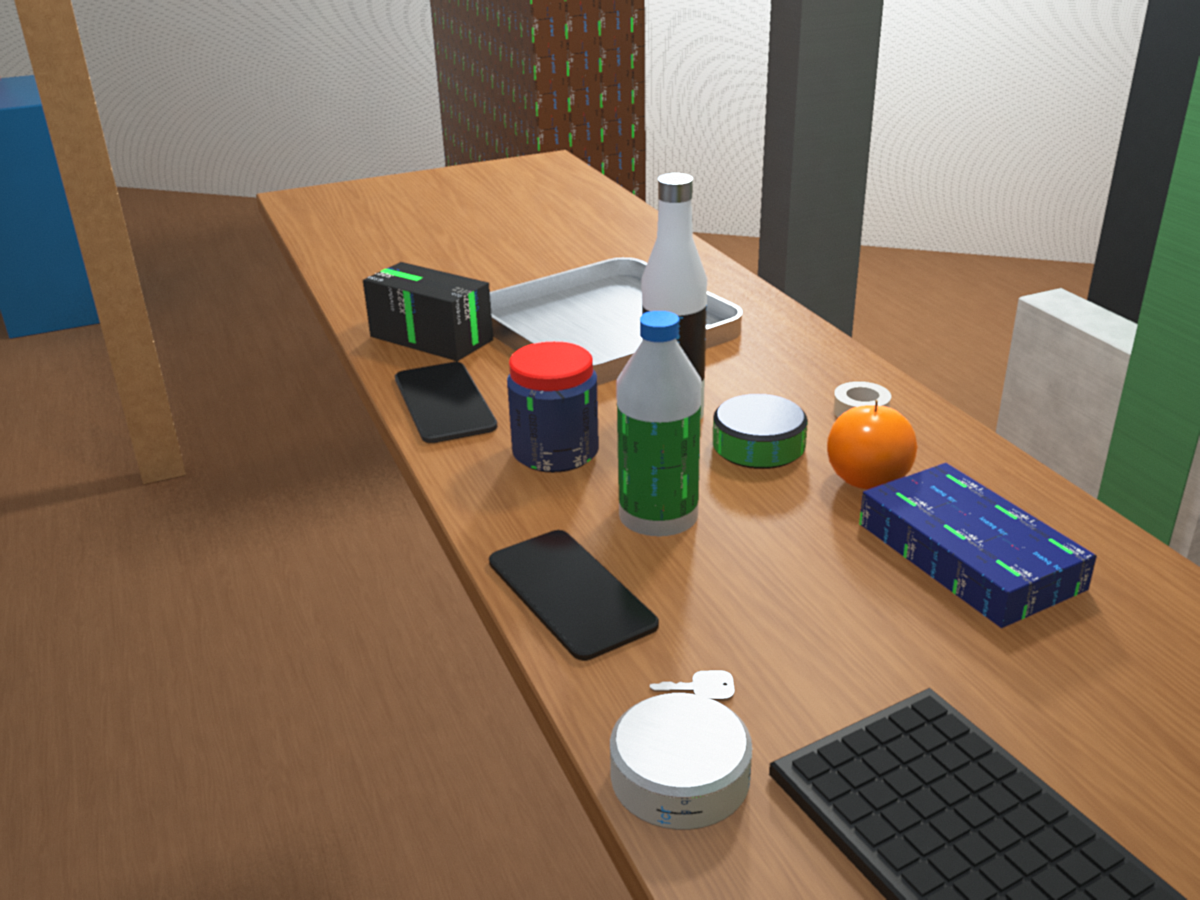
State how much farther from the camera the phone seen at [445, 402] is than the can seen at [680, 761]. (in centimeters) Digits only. 45.5
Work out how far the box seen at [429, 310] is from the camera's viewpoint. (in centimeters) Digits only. 120.5
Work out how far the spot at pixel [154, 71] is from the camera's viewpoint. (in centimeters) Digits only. 430.4
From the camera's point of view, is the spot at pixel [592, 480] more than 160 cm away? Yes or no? No.
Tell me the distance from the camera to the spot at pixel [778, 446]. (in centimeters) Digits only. 99.7
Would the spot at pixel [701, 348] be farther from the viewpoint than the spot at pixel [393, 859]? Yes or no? No.
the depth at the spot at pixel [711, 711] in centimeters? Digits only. 69.9
